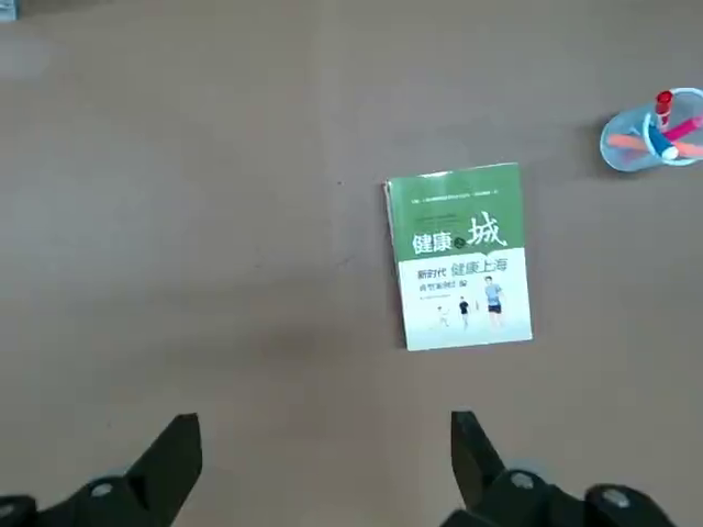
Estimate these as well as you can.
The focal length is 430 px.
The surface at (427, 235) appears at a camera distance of 577 millimeters.
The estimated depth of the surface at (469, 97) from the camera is 595 millimeters.
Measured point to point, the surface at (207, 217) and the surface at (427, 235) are 320 millimeters apart.
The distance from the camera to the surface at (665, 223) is 606 millimeters.
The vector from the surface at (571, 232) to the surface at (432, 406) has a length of 329 millimeters.
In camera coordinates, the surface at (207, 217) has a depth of 624 millimeters.
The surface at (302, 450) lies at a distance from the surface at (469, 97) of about 580 millimeters.
